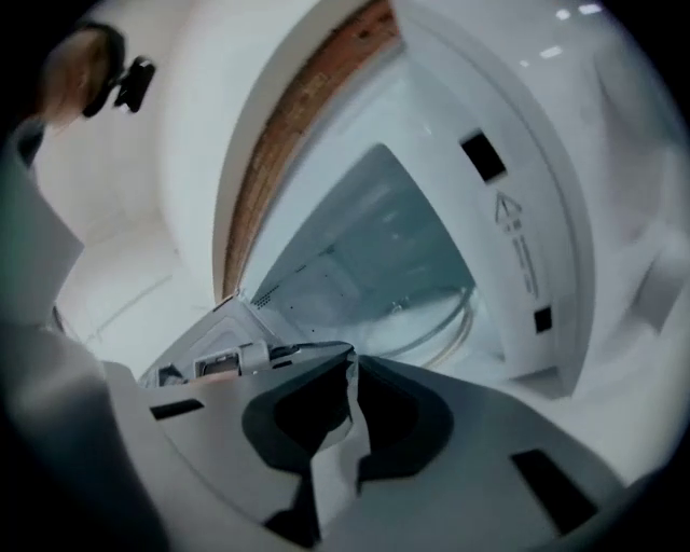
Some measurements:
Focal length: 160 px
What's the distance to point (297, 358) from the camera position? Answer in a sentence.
Measured from the camera, point (297, 358) is 169 millimetres away.
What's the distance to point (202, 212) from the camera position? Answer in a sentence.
Measured from the camera, point (202, 212) is 623 millimetres away.
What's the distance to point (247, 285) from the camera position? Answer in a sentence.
Measured from the camera, point (247, 285) is 213 millimetres away.
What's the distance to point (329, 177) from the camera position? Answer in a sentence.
Measured from the camera, point (329, 177) is 84 millimetres away.
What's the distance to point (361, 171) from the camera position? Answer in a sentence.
Measured from the camera, point (361, 171) is 86 millimetres away.
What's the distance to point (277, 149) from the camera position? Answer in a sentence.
Measured from the camera, point (277, 149) is 444 millimetres away.
